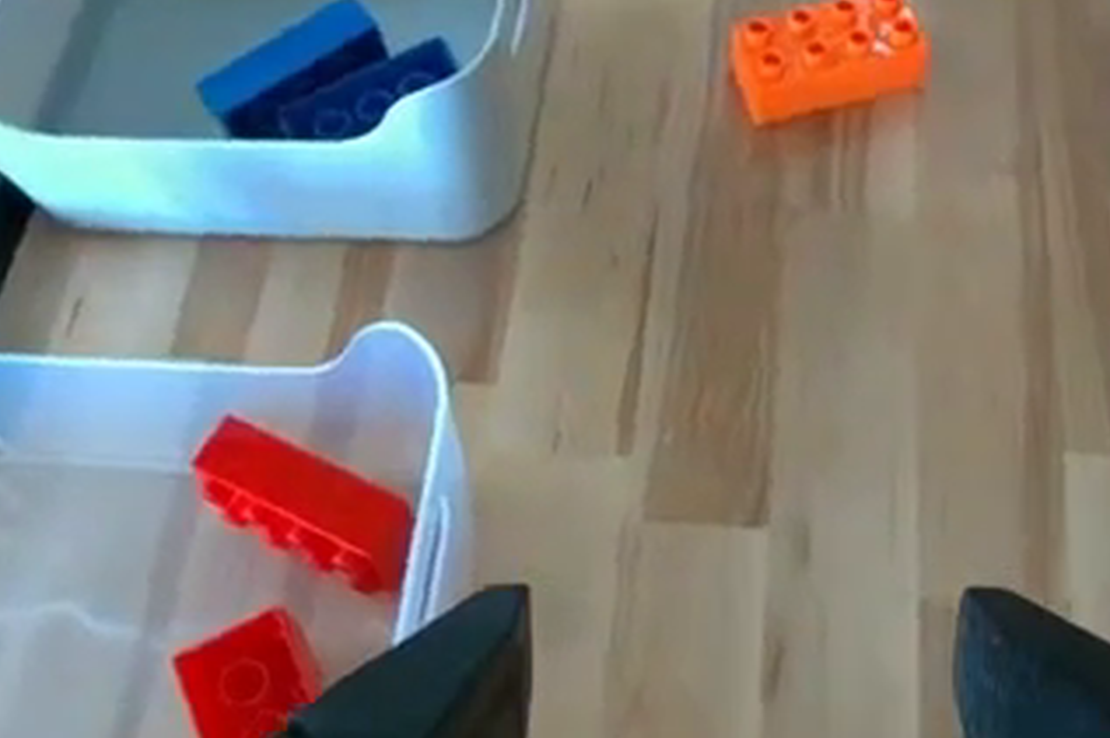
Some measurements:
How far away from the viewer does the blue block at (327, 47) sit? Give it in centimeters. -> roughly 39 cm
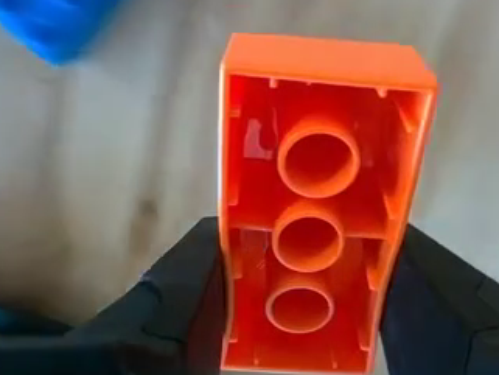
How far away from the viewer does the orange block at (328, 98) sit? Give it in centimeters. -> roughly 8 cm
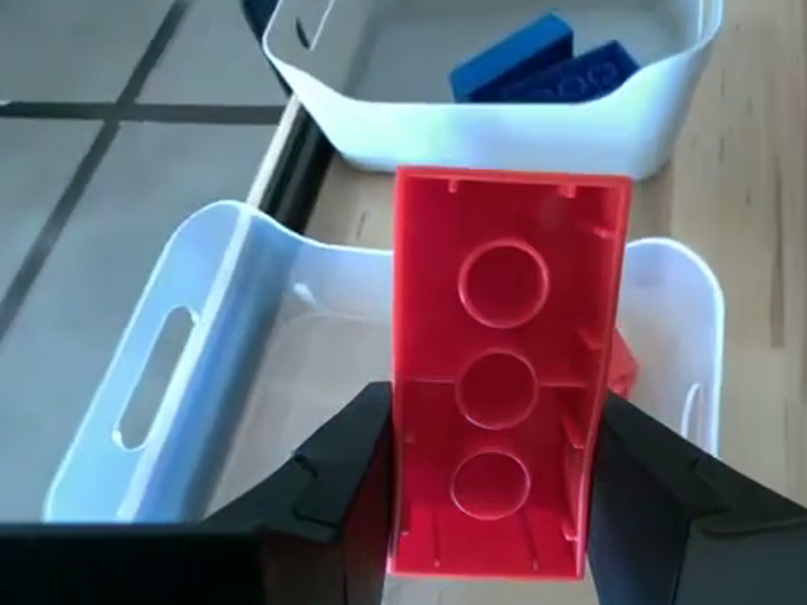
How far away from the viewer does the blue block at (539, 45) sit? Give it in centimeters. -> roughly 28 cm
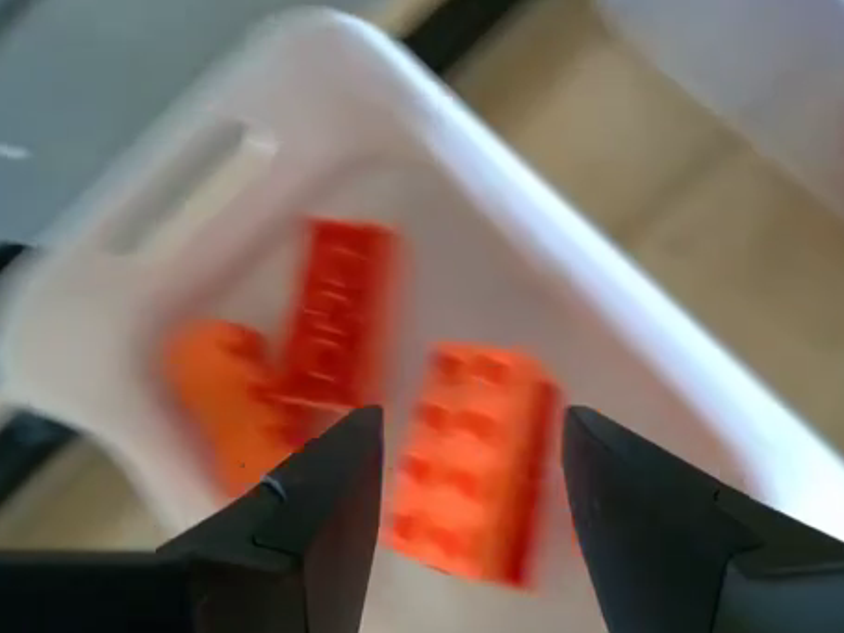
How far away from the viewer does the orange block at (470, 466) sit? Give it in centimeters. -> roughly 17 cm
